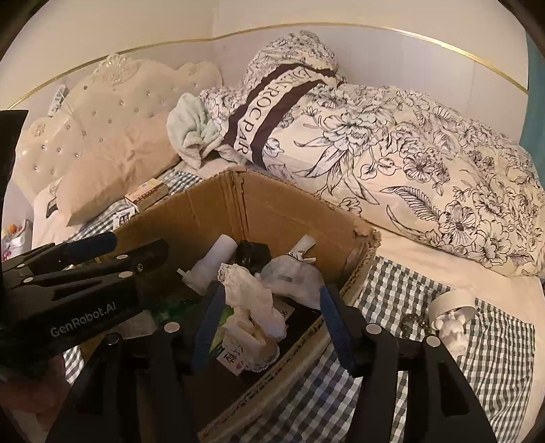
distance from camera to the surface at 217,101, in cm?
Around 53.3 cm.
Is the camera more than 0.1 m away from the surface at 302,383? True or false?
true
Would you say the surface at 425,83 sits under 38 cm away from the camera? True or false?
false
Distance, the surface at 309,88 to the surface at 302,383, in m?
They're about 0.577 m apart.
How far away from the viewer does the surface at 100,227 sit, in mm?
The depth is 407 mm.
